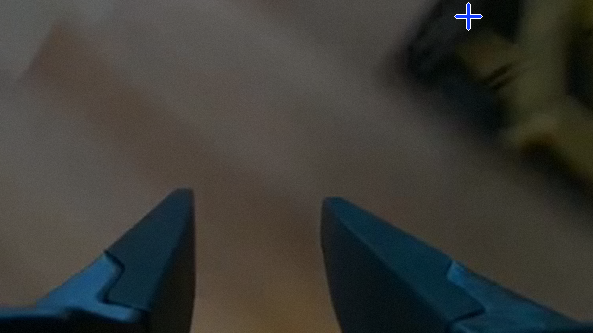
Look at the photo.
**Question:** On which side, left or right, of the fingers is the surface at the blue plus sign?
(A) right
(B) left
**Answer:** A

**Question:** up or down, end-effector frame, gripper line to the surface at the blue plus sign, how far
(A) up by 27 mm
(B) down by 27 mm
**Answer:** A

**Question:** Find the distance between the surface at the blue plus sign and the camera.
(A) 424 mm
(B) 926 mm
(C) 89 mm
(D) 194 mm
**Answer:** D

